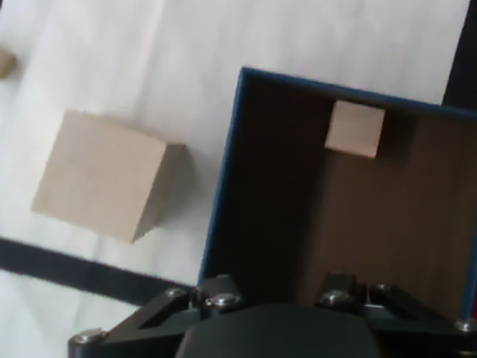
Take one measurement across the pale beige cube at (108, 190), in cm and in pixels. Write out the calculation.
True span ≈ 5.9 cm
Endpoints: (95, 230), (131, 127)
Span in the image = √((131 − 95)² + (230 − 127)²) = 109 px
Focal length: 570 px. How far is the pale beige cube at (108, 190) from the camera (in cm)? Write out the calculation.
Distance = focal length × true span ÷ span in the image = 570 × 5.9 ÷ 109 = 30.9 cm
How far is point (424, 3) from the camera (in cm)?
38.0
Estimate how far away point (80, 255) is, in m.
0.371
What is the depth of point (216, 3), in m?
0.377
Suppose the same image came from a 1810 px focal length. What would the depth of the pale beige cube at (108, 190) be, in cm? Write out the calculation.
Distance = focal length × true span ÷ span in the image = 1810 × 5.9 ÷ 109 = 98.0 cm
